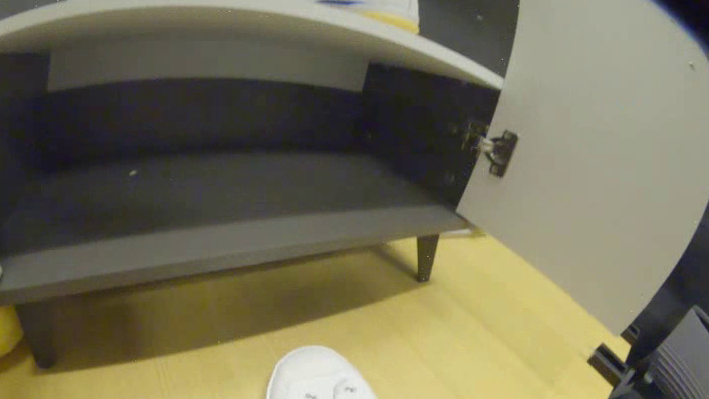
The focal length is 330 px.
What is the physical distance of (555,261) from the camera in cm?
29.8

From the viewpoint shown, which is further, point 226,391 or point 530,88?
point 530,88

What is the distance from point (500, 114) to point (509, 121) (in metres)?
0.015

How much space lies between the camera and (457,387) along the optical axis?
0.278 meters

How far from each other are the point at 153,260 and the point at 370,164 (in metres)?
0.350

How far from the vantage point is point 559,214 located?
29.8 centimetres

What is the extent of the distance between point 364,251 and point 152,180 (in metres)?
0.313

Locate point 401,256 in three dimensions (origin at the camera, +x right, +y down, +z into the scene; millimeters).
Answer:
(74, 98, 488)

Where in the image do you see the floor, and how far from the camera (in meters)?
[138, 359], 0.209 meters

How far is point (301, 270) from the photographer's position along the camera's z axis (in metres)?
0.395

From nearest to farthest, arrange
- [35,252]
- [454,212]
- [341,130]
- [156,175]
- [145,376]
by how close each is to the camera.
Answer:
[35,252], [145,376], [156,175], [454,212], [341,130]

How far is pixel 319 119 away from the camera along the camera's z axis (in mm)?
494

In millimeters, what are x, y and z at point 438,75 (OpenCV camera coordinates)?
(118, -194, 400)

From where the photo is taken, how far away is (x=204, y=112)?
0.385 meters

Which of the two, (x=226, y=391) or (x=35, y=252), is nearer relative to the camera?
(x=35, y=252)

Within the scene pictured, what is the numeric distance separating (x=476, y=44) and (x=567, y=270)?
31.9 centimetres

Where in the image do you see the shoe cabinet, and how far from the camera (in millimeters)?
(218,238), 236 millimeters

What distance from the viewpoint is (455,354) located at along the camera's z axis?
325 mm

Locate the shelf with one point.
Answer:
[218,12]

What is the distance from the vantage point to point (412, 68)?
0.411 meters
